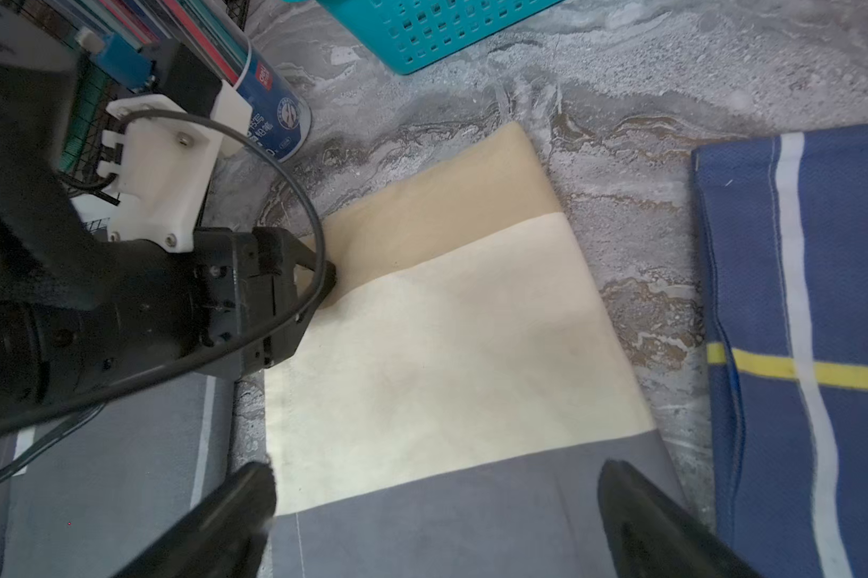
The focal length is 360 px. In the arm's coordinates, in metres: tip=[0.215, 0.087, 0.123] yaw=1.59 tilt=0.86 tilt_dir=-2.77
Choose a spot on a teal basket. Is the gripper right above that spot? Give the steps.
Teal basket: at (419, 9)
Going straight down, the gripper lands at: (524, 444)
Error right in the picture ~ -0.046 m
Error up in the picture ~ 0.261 m
Picture right, in the arm's axes = (cos(yaw), sin(yaw)) = (cos(1.59), sin(1.59)) = (-0.019, 1.000)
Picture up, in the arm's axes = (-sin(yaw), cos(yaw)) = (-1.000, -0.019)
Move = error right * picture right + error up * picture up = -0.046 * (-0.019, 1.000) + 0.261 * (-1.000, -0.019) = (-0.260, -0.051) m
New position = tip + move = (0.215, 0.087) + (-0.260, -0.051) = (-0.045, 0.036) m
Length of the move = sqrt((-0.260)**2 + (-0.051)**2) = 0.265 m
Lined up (within 0.02 m)? 0.265 >= 0.02, so no
